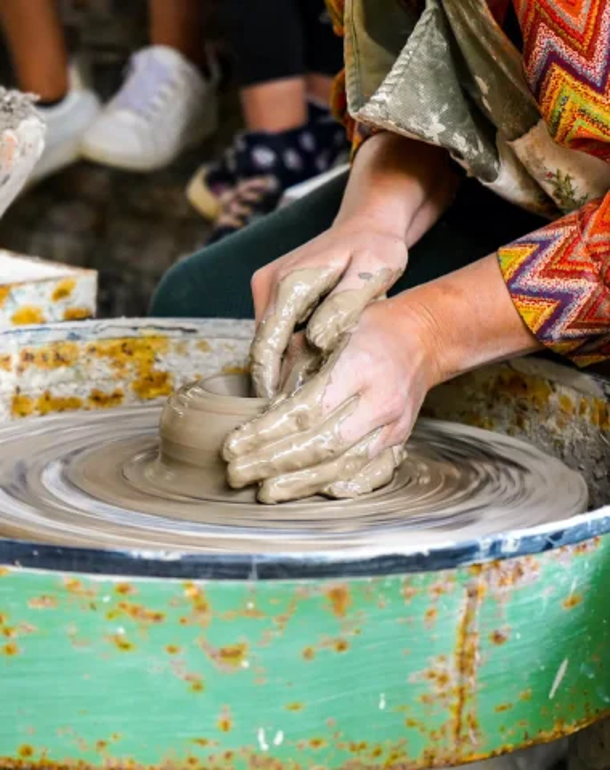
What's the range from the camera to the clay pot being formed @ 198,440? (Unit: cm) 129.5cm
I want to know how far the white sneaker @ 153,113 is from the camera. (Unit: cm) 279.9cm
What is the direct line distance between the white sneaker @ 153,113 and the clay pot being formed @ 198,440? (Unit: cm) 156.5cm
